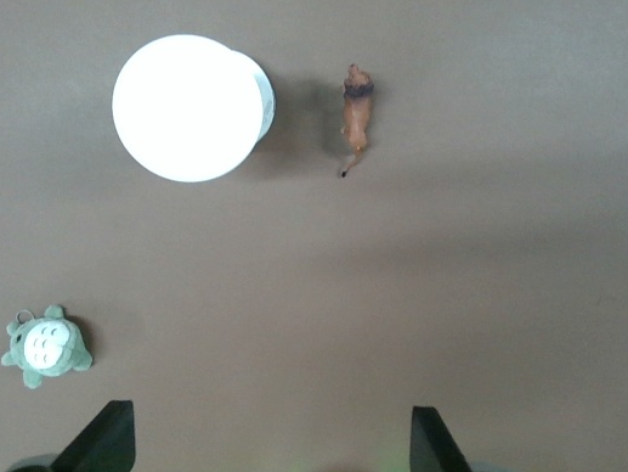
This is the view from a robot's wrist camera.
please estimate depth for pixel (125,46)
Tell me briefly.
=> Close to 22.3 in.
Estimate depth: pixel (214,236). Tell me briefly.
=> It's about 24.6 in away.
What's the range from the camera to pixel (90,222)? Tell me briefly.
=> Somewhere near 24.1 in.
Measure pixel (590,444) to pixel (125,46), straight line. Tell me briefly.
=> Around 34.3 in.
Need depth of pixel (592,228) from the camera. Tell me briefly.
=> 25.4 in, roughly.
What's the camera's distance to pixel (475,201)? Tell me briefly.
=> The depth is 24.8 in.
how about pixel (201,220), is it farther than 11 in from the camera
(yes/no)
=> yes
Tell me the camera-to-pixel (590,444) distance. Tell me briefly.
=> Around 28.5 in.
